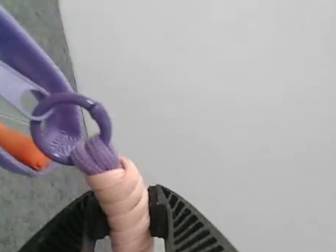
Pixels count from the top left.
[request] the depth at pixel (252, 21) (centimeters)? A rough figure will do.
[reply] 38
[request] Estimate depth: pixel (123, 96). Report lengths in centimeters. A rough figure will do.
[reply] 43
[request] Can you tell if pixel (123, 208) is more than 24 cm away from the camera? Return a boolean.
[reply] False
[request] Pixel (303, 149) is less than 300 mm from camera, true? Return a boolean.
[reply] False
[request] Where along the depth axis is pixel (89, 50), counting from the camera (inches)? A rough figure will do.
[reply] 17
